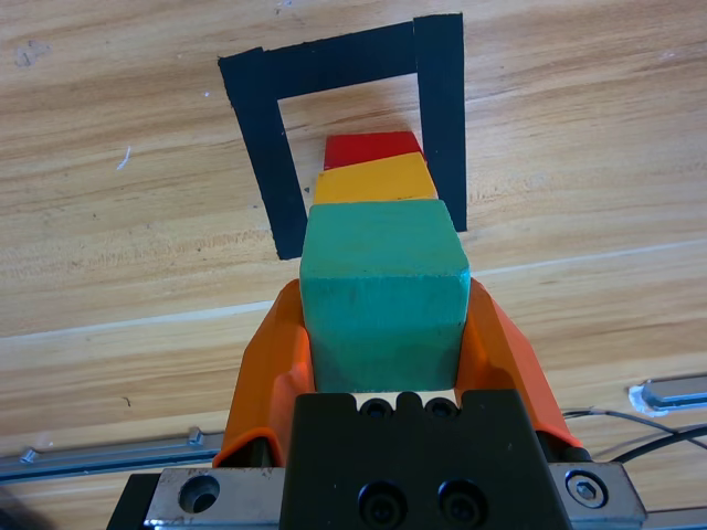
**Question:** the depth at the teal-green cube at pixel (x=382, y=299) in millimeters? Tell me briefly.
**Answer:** Roughly 107 millimeters from the viewpoint.

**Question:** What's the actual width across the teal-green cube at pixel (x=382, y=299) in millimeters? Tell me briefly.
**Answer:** roughly 40 millimeters

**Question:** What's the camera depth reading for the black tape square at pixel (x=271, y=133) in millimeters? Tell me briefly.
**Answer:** Approximately 200 millimeters.

